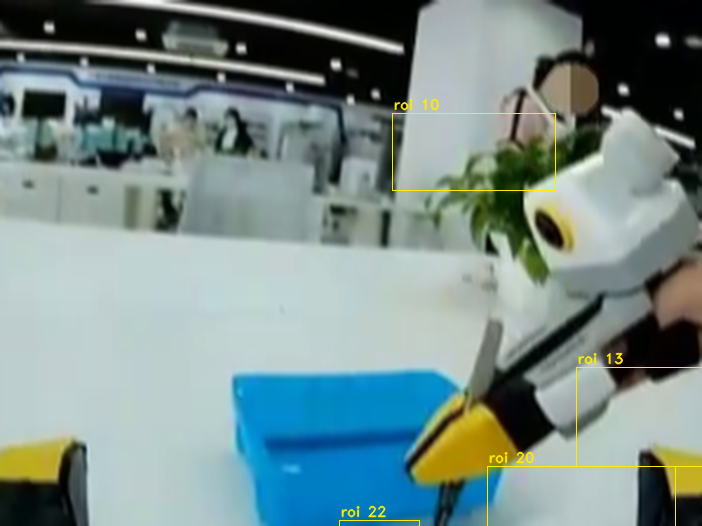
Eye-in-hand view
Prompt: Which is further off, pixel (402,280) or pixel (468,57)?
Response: pixel (468,57)

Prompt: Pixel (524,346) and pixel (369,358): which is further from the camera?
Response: pixel (369,358)

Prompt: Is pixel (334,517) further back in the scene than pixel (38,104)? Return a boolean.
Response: false

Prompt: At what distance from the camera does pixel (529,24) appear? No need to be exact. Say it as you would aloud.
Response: three thousand one hundred two millimetres

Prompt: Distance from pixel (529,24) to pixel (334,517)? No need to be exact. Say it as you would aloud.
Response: three thousand six hundred twenty-nine millimetres

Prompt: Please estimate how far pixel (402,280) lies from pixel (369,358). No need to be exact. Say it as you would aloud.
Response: four hundred thirty-one millimetres

